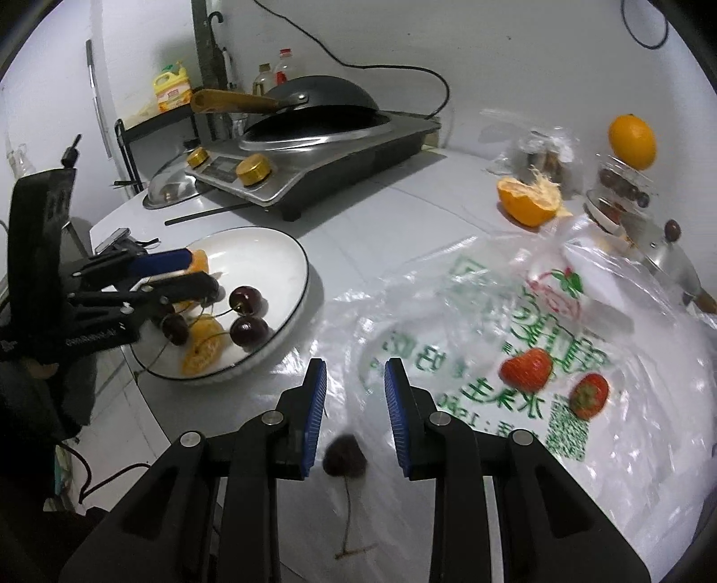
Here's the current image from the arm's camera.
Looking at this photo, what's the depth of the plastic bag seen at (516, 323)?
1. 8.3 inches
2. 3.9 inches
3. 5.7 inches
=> 1. 8.3 inches
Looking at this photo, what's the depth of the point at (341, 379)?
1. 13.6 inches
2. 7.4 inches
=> 2. 7.4 inches
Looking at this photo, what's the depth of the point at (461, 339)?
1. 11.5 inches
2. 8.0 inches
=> 2. 8.0 inches
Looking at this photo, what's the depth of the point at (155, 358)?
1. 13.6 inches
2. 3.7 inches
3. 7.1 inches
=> 3. 7.1 inches
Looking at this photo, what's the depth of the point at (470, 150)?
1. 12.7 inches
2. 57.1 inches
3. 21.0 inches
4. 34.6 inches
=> 3. 21.0 inches
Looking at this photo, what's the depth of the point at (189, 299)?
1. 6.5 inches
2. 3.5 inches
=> 1. 6.5 inches
